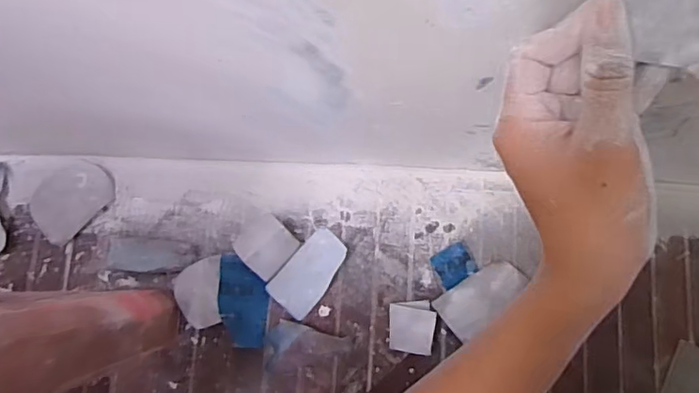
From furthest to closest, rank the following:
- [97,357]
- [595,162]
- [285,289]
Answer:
[285,289] > [97,357] > [595,162]

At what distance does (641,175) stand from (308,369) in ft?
1.53

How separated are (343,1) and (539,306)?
20.2cm

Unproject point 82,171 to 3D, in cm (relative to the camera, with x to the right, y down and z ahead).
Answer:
(-31.2, -2.9, 64.2)

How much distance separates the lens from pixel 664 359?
615 millimetres

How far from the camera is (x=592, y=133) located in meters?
0.23

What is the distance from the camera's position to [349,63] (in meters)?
0.40

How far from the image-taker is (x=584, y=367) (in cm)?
61.2

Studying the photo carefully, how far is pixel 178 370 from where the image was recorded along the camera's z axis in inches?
24.20

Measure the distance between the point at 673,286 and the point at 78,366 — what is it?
24.28 inches

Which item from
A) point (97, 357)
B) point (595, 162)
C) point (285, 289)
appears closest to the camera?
point (595, 162)

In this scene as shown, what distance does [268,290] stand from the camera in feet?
2.06

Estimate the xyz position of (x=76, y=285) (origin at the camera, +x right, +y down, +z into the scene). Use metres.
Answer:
(-0.318, 0.103, 0.641)

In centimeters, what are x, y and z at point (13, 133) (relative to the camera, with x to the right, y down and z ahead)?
(-41.1, -7.6, 67.3)

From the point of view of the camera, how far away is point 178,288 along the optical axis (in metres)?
0.62

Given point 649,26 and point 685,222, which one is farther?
point 685,222

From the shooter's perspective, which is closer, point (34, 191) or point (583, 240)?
point (583, 240)

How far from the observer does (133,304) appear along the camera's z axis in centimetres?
53.5

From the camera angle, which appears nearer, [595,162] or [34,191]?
[595,162]

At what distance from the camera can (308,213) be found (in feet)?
2.14

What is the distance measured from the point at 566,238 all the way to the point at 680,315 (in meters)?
0.48

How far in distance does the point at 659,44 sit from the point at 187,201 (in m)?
0.53

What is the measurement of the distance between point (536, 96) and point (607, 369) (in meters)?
0.48
